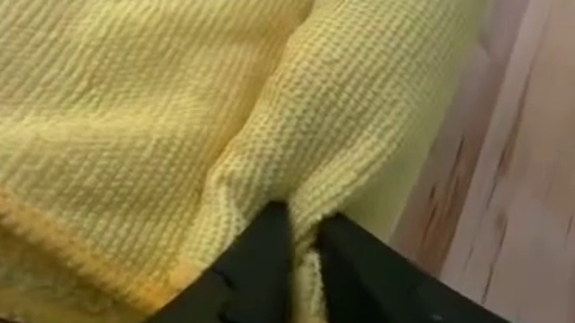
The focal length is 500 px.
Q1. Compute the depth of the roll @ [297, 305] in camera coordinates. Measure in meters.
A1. 0.091 m

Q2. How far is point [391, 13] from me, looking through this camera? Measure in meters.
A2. 0.112 m

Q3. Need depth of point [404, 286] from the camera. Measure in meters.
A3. 0.072 m

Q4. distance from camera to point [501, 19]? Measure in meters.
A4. 0.155 m

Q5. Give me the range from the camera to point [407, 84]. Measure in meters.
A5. 0.109 m

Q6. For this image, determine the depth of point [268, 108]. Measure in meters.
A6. 0.103 m

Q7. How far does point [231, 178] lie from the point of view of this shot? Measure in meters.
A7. 0.099 m

